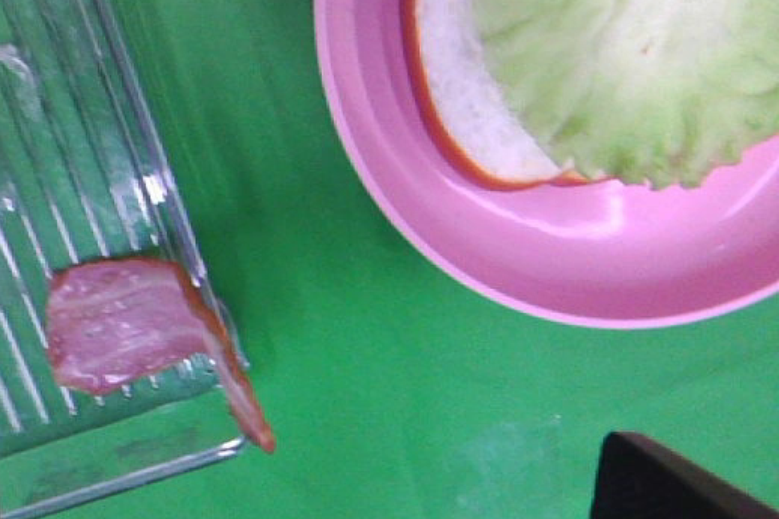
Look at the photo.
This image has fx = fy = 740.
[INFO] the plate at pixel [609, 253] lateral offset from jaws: 115 millimetres right
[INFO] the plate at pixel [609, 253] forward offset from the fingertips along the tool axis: 151 millimetres
